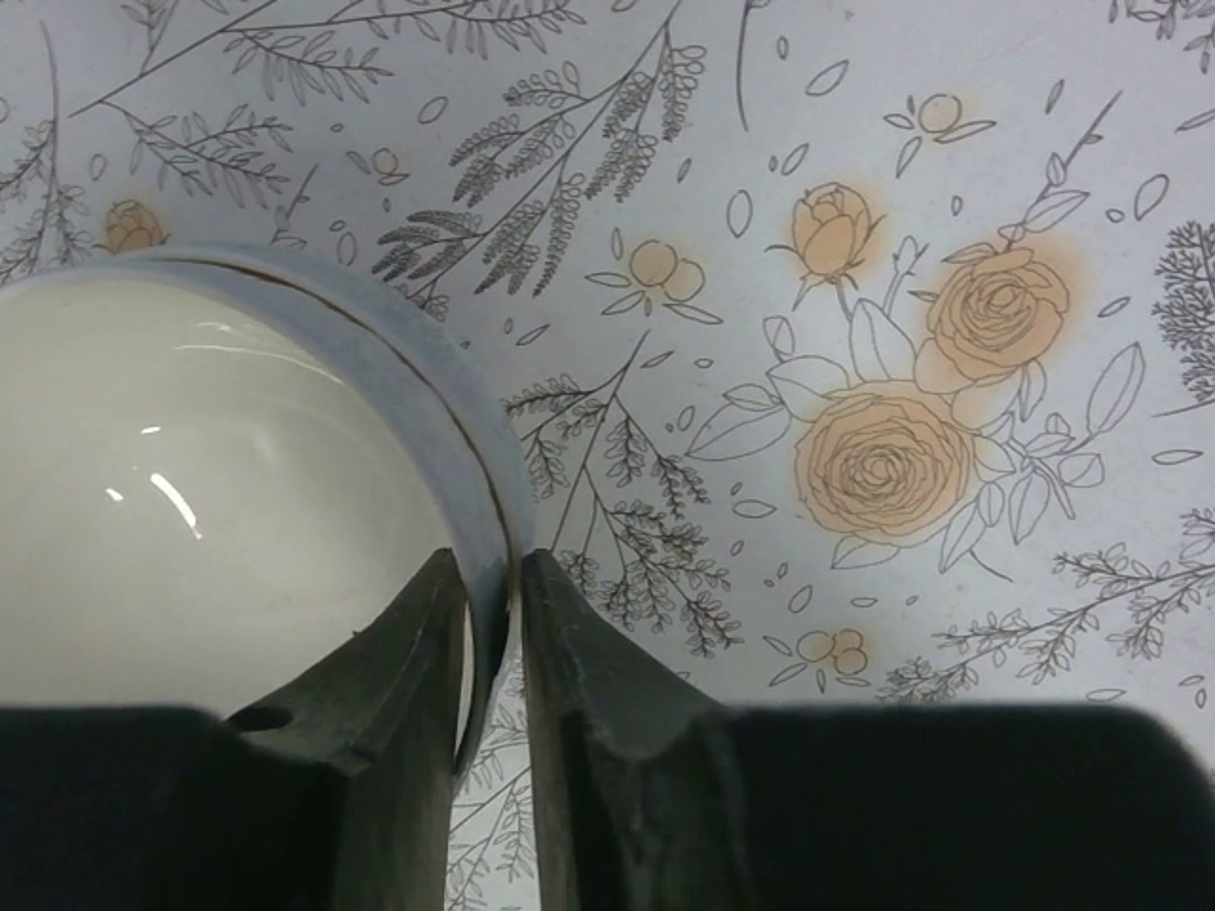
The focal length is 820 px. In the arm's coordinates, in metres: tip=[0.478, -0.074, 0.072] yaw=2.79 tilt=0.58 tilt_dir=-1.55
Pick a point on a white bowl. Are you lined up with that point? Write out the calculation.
White bowl: pixel (183, 464)
Where the gripper would land: (554, 453)
Offset right in the picture ≈ -0.071 m
Offset up in the picture ≈ 0.010 m
Picture right, in the arm's axes = (cos(yaw), sin(yaw)) = (cos(2.79), sin(2.79)) = (-0.939, 0.344)
Picture up, in the arm's axes = (-sin(yaw), cos(yaw)) = (-0.344, -0.939)
Move = offset right * picture right + offset up * picture up = -0.071 * (-0.939, 0.344) + 0.010 * (-0.344, -0.939) = (0.063, -0.034) m
Target = tip + move = (0.478, -0.074) + (0.063, -0.034) = (0.541, -0.108) m
Length of the move = sqrt(0.063^2 + (-0.034)^2) = 0.072 m
Lined up (within 0.02 m)? 0.072 >= 0.02, so no
